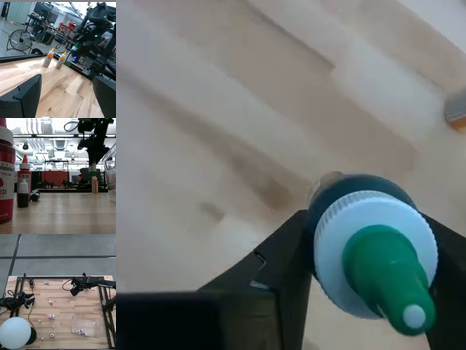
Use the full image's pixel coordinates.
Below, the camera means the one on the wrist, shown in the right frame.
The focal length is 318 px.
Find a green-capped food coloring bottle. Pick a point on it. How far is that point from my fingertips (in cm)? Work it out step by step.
Where the fingertips would meet: pixel (365, 227), depth ~ 10.9 cm
Green-capped food coloring bottle: pixel (372, 254), depth ~ 6.9 cm
Forward = object depth - fingertip depth = 6.9 - 10.9 = -4.0 cm
Right of the fingertips ~ -0.2 cm
Down from the fingertips ~ -0.1 cm
Straight-line distance = sqrt(forward**2 + right**2 + down**2) = sqrt((-4.0)**2 + (-0.2)**2 + (-0.1)**2) = 4.0 cm
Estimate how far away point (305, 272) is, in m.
0.079
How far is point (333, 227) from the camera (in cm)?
7.7
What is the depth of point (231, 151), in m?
0.249
